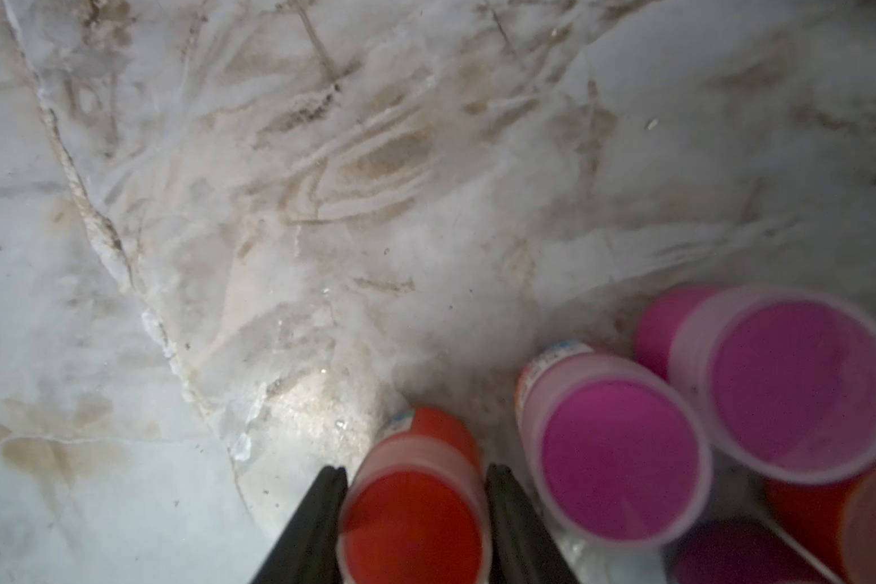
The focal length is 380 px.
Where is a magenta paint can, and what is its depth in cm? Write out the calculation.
Location: (781, 363)
Endpoints: (739, 461), (796, 288)
Span in pixels = sqrt((796 - 739)^2 + (461 - 288)^2) = 182 px
Physical span: about 3.2 cm
Distance = focal length * physical span / span in pixels = 380 * 3.2 / 182 = 6.7 cm
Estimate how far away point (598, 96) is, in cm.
10.8
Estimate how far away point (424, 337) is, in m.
0.115
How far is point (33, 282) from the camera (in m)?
0.137
